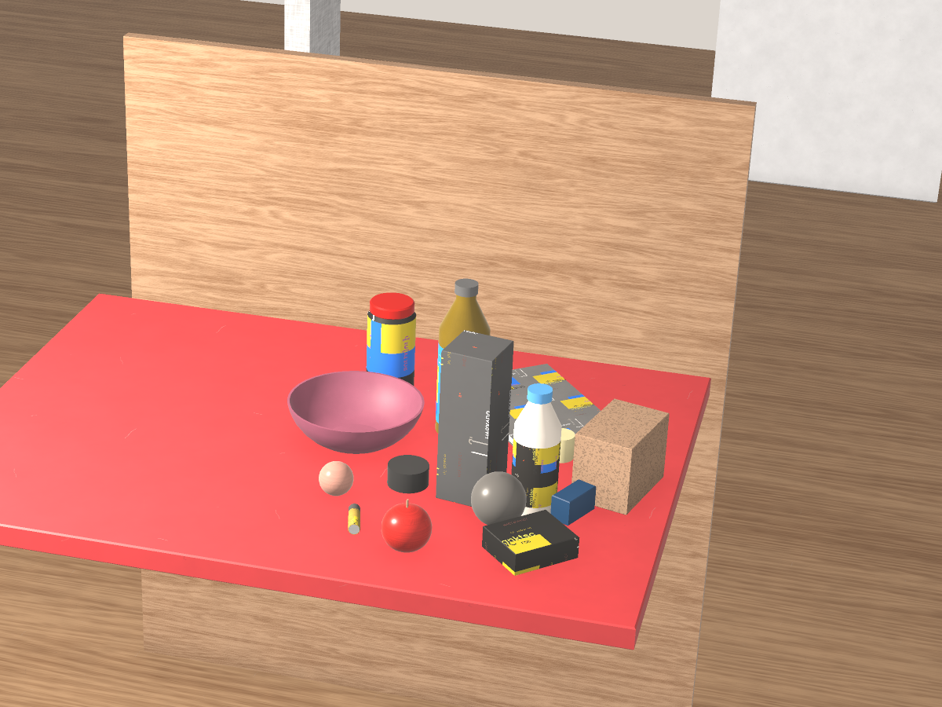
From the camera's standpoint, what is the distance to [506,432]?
8.055 ft

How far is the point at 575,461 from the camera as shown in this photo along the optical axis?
2.449 meters

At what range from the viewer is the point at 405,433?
2.536m

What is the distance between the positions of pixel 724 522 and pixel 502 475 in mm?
1611

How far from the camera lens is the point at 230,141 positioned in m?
2.997

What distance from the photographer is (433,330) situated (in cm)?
304.7

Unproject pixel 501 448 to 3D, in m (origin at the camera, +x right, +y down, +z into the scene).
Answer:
(0.037, 0.116, 2.448)

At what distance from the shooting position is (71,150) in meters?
5.690

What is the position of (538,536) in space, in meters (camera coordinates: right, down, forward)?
(0.079, 0.214, 2.329)

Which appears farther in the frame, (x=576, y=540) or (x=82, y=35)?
(x=82, y=35)

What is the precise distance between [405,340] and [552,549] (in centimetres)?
43.8

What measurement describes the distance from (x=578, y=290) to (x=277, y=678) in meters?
0.904

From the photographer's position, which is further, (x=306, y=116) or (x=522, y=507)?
(x=306, y=116)

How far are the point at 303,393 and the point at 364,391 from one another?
8.7cm

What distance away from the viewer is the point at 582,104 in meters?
2.844

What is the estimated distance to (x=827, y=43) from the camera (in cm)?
547.7

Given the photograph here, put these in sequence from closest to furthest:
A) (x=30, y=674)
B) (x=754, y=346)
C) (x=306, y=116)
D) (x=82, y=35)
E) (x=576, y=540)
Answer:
1. (x=576, y=540)
2. (x=306, y=116)
3. (x=30, y=674)
4. (x=754, y=346)
5. (x=82, y=35)

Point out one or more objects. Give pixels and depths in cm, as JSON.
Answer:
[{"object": "ball", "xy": [336, 478], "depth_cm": 243.1}, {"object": "bottle", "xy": [537, 448], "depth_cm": 238.4}]
